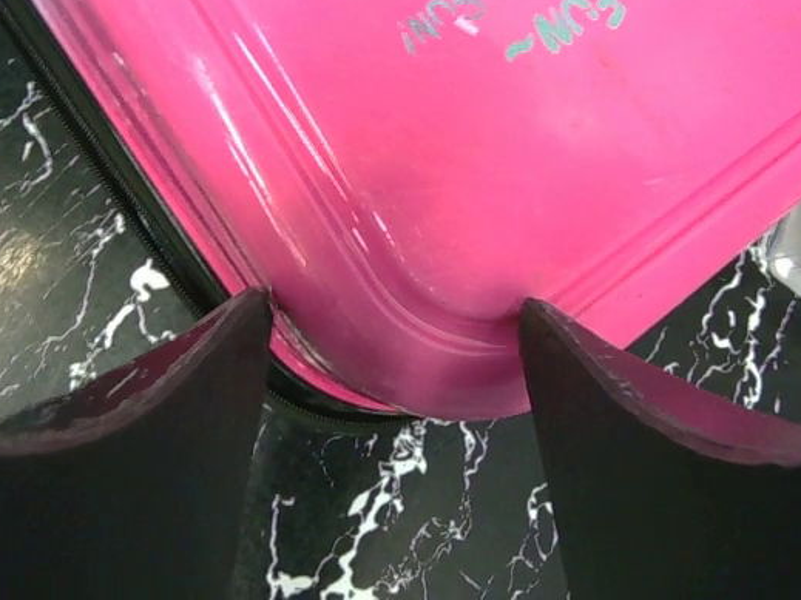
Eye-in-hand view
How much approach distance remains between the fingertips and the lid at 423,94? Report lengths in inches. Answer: approx. 1.6 in
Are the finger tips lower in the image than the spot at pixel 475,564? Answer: no
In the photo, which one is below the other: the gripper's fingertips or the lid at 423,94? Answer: the gripper's fingertips
